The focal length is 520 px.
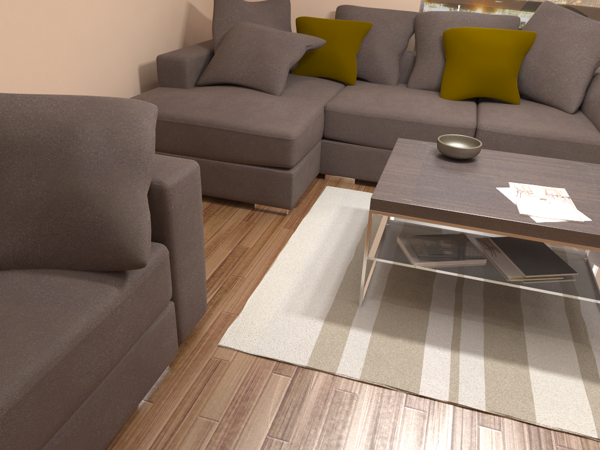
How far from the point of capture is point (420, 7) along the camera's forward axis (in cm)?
441

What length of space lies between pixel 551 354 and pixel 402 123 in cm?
175

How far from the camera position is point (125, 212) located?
1597 mm

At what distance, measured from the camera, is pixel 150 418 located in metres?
1.80

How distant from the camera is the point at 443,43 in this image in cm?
376

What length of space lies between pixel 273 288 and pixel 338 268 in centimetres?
39

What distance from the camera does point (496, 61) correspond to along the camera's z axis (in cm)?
357

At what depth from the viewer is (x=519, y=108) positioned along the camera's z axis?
3.53m

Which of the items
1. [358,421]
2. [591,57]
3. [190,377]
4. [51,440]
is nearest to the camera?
[51,440]

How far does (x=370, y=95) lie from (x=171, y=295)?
2.31 metres

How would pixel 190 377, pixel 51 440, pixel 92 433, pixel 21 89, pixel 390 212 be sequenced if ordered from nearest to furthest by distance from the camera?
pixel 51 440
pixel 92 433
pixel 190 377
pixel 390 212
pixel 21 89

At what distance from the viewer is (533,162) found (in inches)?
103

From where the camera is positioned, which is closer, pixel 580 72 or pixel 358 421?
pixel 358 421

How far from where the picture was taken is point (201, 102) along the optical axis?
10.8ft

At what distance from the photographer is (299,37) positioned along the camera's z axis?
370 cm

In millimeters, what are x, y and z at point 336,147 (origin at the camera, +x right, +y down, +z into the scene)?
(249, -533, 3597)

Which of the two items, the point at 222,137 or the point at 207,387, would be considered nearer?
the point at 207,387

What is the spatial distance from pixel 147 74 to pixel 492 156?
8.80 ft

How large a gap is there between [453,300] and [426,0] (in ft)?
9.71

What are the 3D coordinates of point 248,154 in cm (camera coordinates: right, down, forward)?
(-30, -42, 309)

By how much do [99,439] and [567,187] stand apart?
2.14 m

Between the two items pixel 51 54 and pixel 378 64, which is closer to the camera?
pixel 51 54

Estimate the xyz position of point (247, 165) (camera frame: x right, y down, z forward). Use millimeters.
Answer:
(-316, -359, 3136)
